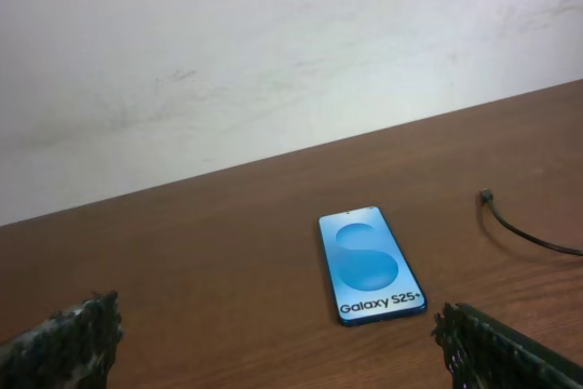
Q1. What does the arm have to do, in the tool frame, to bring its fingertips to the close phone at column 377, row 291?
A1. 8.2 cm right, 14.3 cm down, 17.3 cm forward

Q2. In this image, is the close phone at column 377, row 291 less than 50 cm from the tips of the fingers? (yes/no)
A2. Yes

